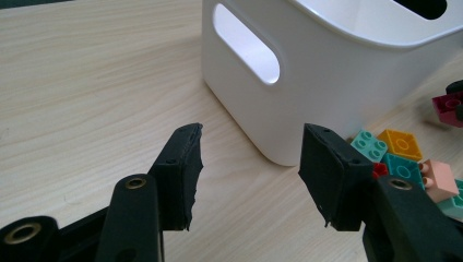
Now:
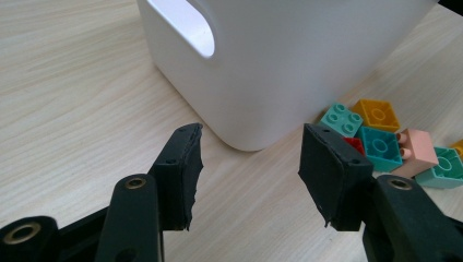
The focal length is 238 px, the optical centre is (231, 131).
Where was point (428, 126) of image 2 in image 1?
[448, 159]
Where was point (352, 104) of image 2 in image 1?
[378, 132]
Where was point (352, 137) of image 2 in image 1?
[378, 161]
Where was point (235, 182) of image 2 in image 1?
[272, 192]
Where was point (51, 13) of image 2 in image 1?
[116, 30]
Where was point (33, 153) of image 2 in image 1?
[101, 148]
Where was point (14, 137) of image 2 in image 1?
[87, 133]
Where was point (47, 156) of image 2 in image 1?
[113, 152]
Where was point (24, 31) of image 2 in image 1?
[94, 43]
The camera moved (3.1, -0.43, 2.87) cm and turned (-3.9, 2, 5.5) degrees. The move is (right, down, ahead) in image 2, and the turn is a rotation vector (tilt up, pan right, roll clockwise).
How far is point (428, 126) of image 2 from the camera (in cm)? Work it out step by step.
In image 1: (448, 159)
Lens distortion: small
With the camera's turn undone = (448, 159) rotated by (3.9, -2, -5.5) degrees = (434, 122)
Shift in x = 434 − 428 = 6 px, too small to triangulate
Depth ≈ 25.5 cm
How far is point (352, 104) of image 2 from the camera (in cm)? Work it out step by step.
In image 1: (378, 132)
Lens distortion: small
With the camera's turn undone = (378, 132) rotated by (3.9, -2, -5.5) degrees = (366, 102)
Shift in x = 366 − 352 = 14 px
Pixels from centre = 366 − 231 = 135 px
Depth = (focal length × move right − pixels from centre × move ahead) / shift = (238 × 3.1 − 135 × 2.87) / 14 = (737.8 − 387.45) / 14 = 350.35 / 14 = 25.0 cm
